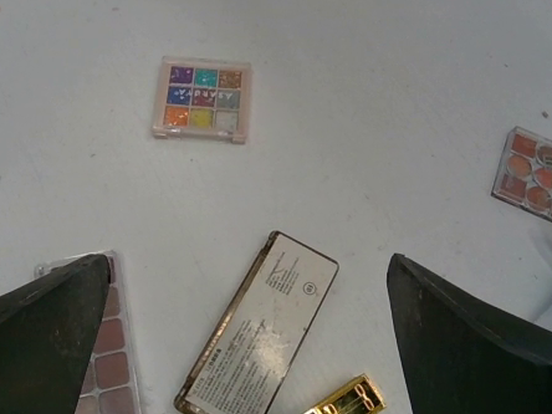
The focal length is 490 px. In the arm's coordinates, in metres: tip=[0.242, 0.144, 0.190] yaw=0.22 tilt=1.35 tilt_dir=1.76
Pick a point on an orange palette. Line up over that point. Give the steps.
Orange palette: at (543, 173)
Going straight down, the gripper lands at: (228, 362)
Gap right in the picture ≈ 0.238 m
Gap up in the picture ≈ 0.145 m
Picture right, in the arm's axes = (cos(yaw), sin(yaw)) = (cos(0.22), sin(0.22)) = (0.976, 0.218)
Picture up, in the arm's axes = (-sin(yaw), cos(yaw)) = (-0.218, 0.976)
Move = gap right · picture right + gap up · picture up = 0.238 · (0.976, 0.218) + 0.145 · (-0.218, 0.976) = (0.201, 0.193) m
Target = tip + move = (0.242, 0.144) + (0.201, 0.193) = (0.443, 0.337) m
Distance to move = √(0.201² + 0.193²) = 0.279 m
Already lined up (within 0.02 m)? 0.279 ≥ 0.02, so no
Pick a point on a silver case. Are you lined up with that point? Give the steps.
Silver case: at (257, 338)
Going straight down, the gripper lands at: (228, 362)
Gap right in the picture ≈ 0.018 m
Gap up in the picture ≈ 0.015 m
Picture right, in the arm's axes = (cos(yaw), sin(yaw)) = (cos(0.22), sin(0.22)) = (0.976, 0.218)
Picture up, in the arm's axes = (-sin(yaw), cos(yaw)) = (-0.218, 0.976)
Move = gap right · picture right + gap up · picture up = 0.018 · (0.976, 0.218) + 0.015 · (-0.218, 0.976) = (0.014, 0.019) m
Target = tip + move = (0.242, 0.144) + (0.014, 0.019) = (0.256, 0.163) m
Distance to move = √(0.014² + 0.019²) = 0.024 m
Lined up (within 0.02 m)? 0.024 ≥ 0.02, so no
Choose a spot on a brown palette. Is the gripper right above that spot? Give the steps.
Brown palette: at (112, 387)
Going straight down, the gripper lands at: (228, 362)
Gap right in the picture ≈ -0.069 m
Gap up in the picture ≈ -0.015 m
Picture right, in the arm's axes = (cos(yaw), sin(yaw)) = (cos(0.22), sin(0.22)) = (0.976, 0.218)
Picture up, in the arm's axes = (-sin(yaw), cos(yaw)) = (-0.218, 0.976)
Move = gap right · picture right + gap up · picture up = -0.069 · (0.976, 0.218) + (-0.015) · (-0.218, 0.976) = (-0.064, -0.030) m
Target = tip + move = (0.242, 0.144) + (-0.064, -0.030) = (0.178, 0.114) m
Distance to move = √((-0.064)² + (-0.030)²) = 0.071 m
Lined up (within 0.02 m)? 0.071 ≥ 0.02, so no
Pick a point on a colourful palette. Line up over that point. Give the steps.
Colourful palette: at (203, 98)
Going straight down, the gripper lands at: (228, 362)
Gap right in the picture ≈ -0.028 m
Gap up in the picture ≈ 0.199 m
Picture right, in the arm's axes = (cos(yaw), sin(yaw)) = (cos(0.22), sin(0.22)) = (0.976, 0.218)
Picture up, in the arm's axes = (-sin(yaw), cos(yaw)) = (-0.218, 0.976)
Move = gap right · picture right + gap up · picture up = -0.028 · (0.976, 0.218) + 0.199 · (-0.218, 0.976) = (-0.071, 0.188) m
Target = tip + move = (0.242, 0.144) + (-0.071, 0.188) = (0.171, 0.332) m
Distance to move = √((-0.071)² + 0.188²) = 0.201 m
Already lined up (within 0.02 m)? 0.201 ≥ 0.02, so no
